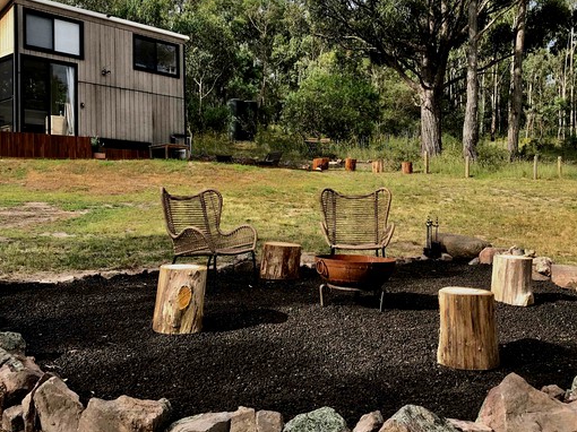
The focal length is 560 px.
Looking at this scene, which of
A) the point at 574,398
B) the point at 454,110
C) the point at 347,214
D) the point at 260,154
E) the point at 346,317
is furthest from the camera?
the point at 454,110

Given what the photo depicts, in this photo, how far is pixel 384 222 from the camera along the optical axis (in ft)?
20.6

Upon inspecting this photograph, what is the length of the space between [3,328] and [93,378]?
4.10ft

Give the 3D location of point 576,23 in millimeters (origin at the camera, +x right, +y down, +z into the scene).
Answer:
(18686, -12522, 35882)

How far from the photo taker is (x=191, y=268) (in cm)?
383

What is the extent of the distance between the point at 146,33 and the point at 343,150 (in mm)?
8337

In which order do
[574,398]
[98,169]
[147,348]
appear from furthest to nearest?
1. [98,169]
2. [147,348]
3. [574,398]

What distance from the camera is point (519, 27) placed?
76.6 feet

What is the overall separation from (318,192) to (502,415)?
405 inches

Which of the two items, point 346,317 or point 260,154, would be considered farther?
point 260,154

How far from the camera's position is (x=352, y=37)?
833 inches

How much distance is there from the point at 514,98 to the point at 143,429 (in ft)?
77.1

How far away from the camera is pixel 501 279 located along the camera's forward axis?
480 cm

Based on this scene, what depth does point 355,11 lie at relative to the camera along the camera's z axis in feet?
66.4

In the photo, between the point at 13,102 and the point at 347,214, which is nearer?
the point at 347,214

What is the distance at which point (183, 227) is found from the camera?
5983 millimetres

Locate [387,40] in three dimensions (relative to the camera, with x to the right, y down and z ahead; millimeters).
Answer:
(3661, -6511, 20545)

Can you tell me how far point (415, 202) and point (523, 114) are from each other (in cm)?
3743

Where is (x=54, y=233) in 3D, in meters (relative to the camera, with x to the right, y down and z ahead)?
(-3.26, 0.24, 7.87)

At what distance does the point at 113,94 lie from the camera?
17.0 metres

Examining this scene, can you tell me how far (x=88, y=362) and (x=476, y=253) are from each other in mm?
4786

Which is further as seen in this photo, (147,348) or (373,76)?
(373,76)

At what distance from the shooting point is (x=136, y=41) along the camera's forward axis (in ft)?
57.6
